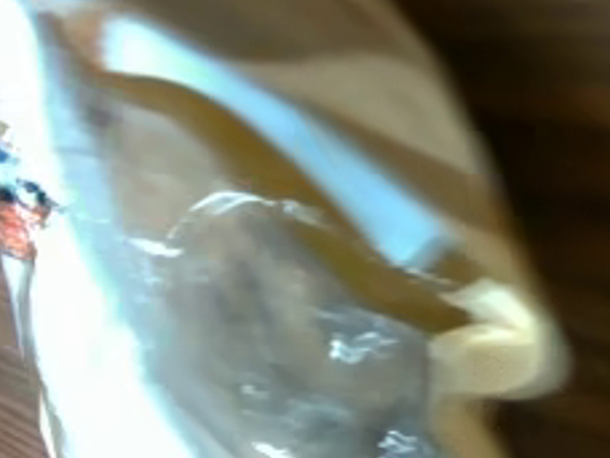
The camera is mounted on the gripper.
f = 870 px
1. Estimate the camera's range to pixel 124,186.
10.9 cm.
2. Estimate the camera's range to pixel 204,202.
10.5 cm.
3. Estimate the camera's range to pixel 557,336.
10.5 cm.
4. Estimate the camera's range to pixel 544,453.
11.2 cm.
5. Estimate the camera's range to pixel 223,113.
10.3 cm.
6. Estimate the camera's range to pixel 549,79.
9.8 cm.
